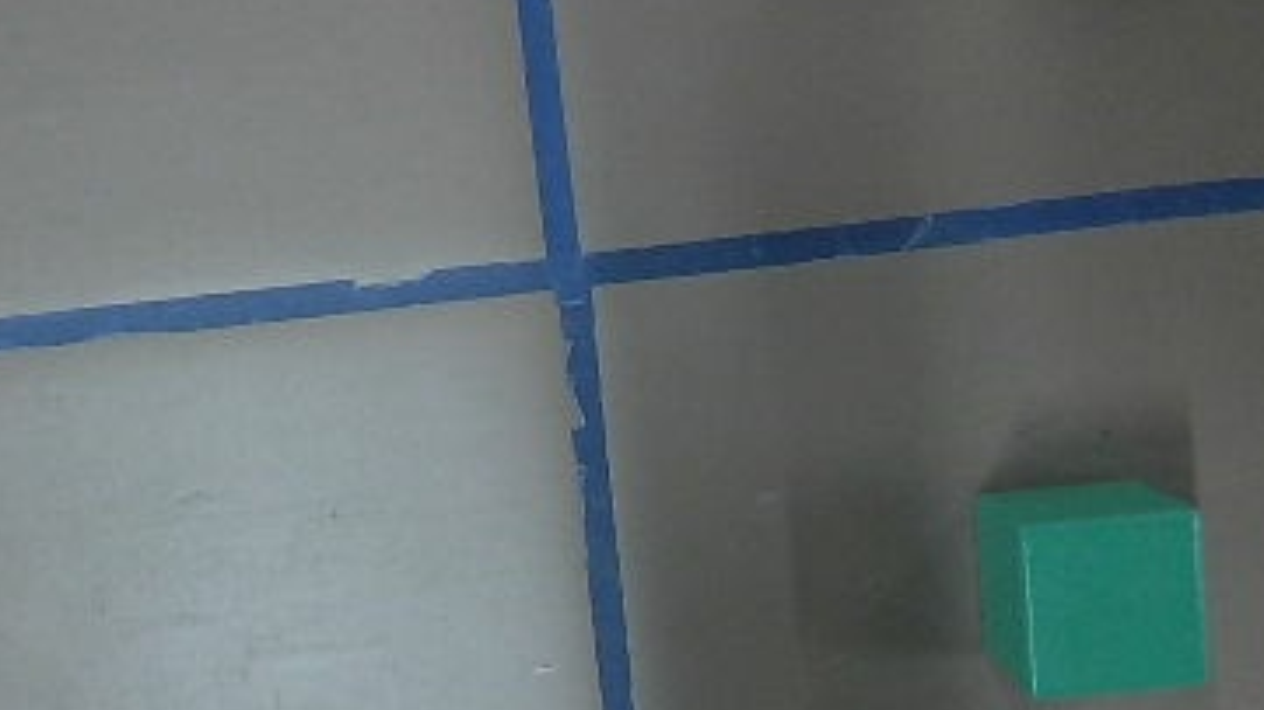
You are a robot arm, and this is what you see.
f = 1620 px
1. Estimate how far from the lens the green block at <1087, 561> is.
roughly 43.9 cm
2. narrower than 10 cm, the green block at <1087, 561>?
yep
